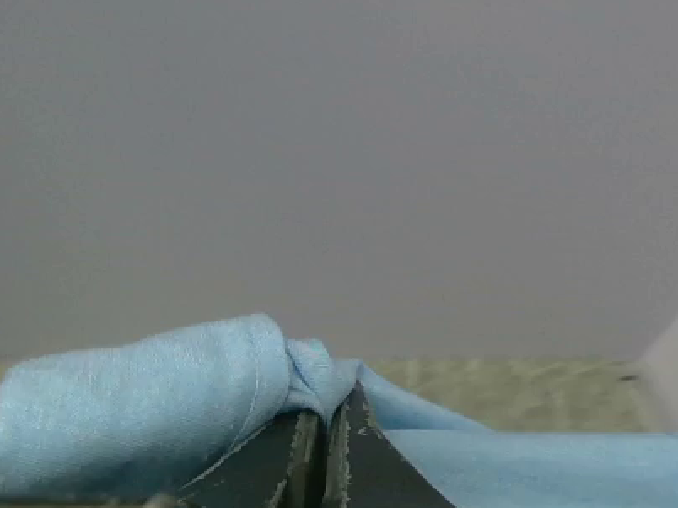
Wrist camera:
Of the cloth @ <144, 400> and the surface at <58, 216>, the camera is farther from the surface at <58, 216>.
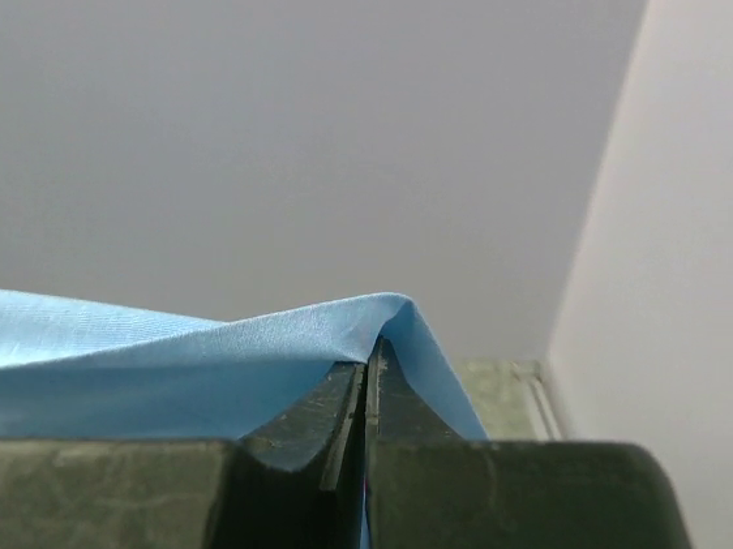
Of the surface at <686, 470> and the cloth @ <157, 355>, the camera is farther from the surface at <686, 470>.
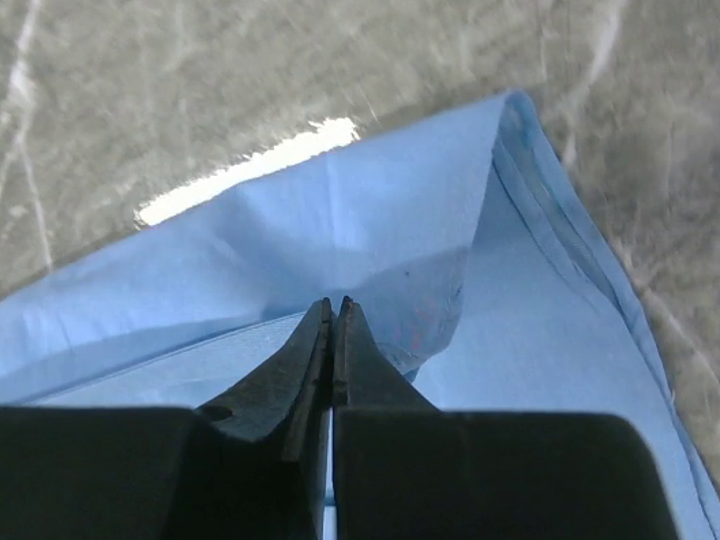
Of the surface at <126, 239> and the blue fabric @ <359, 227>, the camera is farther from the surface at <126, 239>.
